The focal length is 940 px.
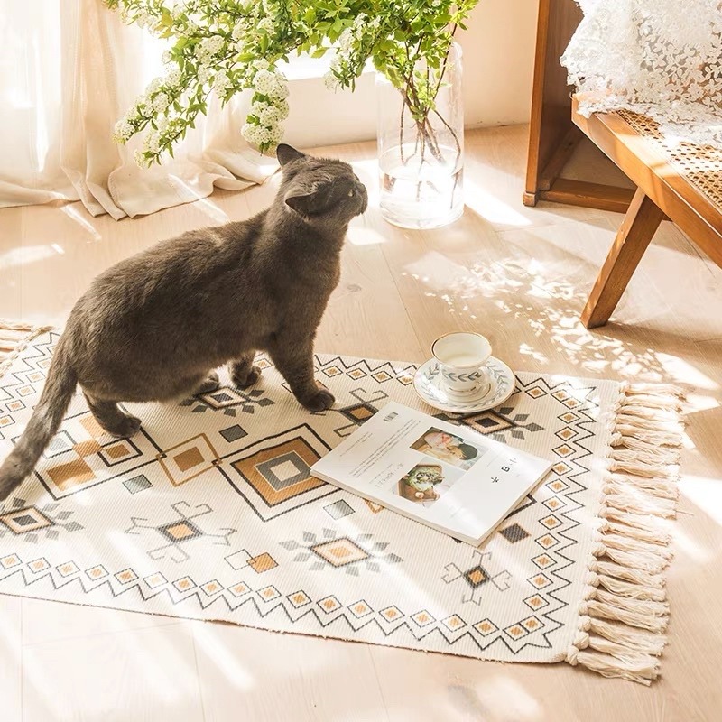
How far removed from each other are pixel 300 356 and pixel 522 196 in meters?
0.95

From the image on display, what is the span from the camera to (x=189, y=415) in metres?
1.82

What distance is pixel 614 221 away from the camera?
2.32 meters

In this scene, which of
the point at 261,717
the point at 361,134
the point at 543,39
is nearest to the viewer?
the point at 261,717

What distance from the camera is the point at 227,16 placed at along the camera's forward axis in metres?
1.80

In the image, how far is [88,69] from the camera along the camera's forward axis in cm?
232

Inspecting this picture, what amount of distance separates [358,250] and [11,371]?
2.77 ft

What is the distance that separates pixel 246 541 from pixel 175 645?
0.22 metres

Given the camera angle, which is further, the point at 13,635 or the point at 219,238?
the point at 219,238

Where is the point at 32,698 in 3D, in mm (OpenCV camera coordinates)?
(-470, 482, 1341)

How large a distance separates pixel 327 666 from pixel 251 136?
3.26 ft

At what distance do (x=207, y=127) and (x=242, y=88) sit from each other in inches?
28.1

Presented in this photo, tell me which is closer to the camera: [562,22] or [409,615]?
[409,615]

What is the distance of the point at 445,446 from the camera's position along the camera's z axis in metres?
1.71

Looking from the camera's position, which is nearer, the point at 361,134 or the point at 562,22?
the point at 562,22

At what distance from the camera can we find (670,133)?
1807mm

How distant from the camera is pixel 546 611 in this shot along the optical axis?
1416 millimetres

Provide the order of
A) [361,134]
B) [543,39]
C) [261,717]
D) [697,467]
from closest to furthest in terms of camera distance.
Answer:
[261,717] → [697,467] → [543,39] → [361,134]

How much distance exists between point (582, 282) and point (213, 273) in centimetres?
91

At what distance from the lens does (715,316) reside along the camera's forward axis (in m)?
2.00

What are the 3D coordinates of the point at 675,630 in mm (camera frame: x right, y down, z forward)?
(464, 398, 1384)

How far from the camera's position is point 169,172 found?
2516 mm

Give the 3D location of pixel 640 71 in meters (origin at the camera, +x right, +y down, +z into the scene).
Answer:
(0.56, -0.58, 1.89)
